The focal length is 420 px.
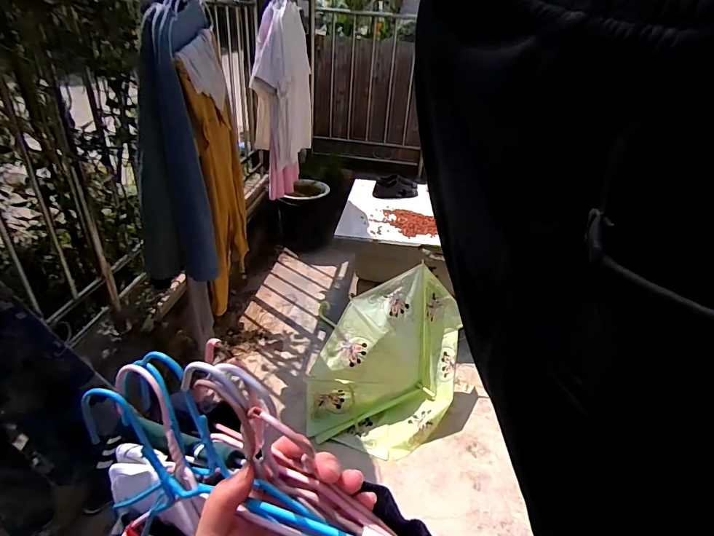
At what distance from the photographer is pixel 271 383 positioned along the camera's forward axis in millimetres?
1853

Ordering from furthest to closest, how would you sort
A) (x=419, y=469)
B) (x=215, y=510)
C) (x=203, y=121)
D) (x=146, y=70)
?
(x=419, y=469)
(x=203, y=121)
(x=146, y=70)
(x=215, y=510)

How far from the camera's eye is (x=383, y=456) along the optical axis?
1600mm

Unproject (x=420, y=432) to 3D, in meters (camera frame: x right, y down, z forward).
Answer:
(0.253, 0.659, 1.661)

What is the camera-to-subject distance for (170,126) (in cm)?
102.3

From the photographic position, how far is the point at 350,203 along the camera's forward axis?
2255 mm

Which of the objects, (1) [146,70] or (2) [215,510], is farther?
(1) [146,70]

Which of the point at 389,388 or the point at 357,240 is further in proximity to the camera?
the point at 357,240

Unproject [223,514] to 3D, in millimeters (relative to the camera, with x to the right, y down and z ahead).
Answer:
(-83, 153, 258)

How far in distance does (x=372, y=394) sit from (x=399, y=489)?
361 mm

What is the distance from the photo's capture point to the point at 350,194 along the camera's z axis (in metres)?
2.38

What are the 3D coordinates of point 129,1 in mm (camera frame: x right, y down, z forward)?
(-724, -851, 1327)

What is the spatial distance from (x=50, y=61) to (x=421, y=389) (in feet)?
5.54

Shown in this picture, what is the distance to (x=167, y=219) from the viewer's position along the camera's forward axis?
44.14 inches

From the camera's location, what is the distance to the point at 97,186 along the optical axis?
172.3 cm

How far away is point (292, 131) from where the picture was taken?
6.275 feet

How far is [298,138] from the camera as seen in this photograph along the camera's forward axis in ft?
6.75

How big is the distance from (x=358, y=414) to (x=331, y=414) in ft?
0.40

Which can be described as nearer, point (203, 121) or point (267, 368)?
point (203, 121)

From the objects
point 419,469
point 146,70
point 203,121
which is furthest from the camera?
point 419,469

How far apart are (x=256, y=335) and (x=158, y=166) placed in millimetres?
1262

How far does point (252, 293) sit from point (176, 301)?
589 mm

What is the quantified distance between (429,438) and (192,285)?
1.08 meters
